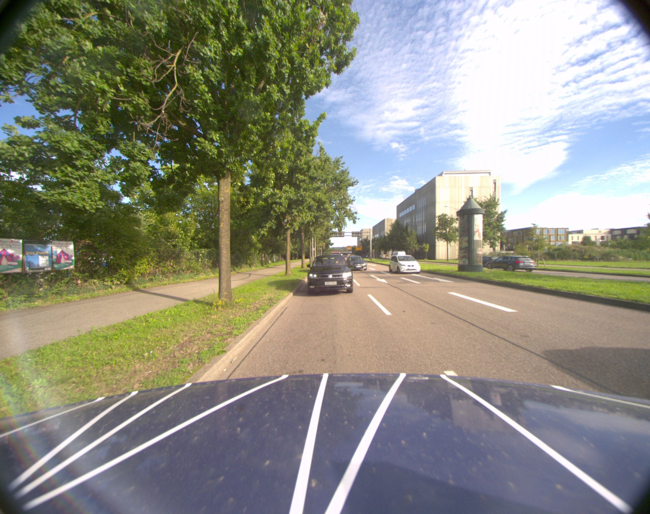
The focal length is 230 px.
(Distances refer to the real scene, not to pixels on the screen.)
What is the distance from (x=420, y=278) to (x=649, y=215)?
17.0 metres

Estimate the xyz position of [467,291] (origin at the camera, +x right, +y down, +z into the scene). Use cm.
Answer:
(599, 135, 969)

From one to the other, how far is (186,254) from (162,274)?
252 centimetres

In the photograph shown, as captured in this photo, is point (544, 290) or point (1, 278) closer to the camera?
point (1, 278)

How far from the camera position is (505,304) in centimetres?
728

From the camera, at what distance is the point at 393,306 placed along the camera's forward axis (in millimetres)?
7353

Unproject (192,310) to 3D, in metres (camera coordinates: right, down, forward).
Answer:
(-3.87, 1.45, 6.58)

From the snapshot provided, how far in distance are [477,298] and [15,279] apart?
13632 millimetres

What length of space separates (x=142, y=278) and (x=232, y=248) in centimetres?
1033

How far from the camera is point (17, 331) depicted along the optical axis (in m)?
4.65

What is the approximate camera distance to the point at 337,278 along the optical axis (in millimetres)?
8943

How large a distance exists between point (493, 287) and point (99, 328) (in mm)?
13726

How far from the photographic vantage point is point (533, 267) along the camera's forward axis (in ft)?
59.5

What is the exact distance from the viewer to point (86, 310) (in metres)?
6.37

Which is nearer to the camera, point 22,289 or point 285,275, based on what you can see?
point 22,289

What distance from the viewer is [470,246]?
15508 mm

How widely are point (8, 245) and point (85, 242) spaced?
2.01 meters

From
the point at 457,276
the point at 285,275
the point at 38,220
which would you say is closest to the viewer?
the point at 38,220

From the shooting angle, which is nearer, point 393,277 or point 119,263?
point 119,263

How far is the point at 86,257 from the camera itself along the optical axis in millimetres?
7757

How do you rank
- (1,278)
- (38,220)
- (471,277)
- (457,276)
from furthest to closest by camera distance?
(457,276)
(471,277)
(38,220)
(1,278)

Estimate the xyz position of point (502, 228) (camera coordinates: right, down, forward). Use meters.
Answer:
(24.97, -4.41, 32.28)

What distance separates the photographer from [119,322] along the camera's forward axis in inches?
215
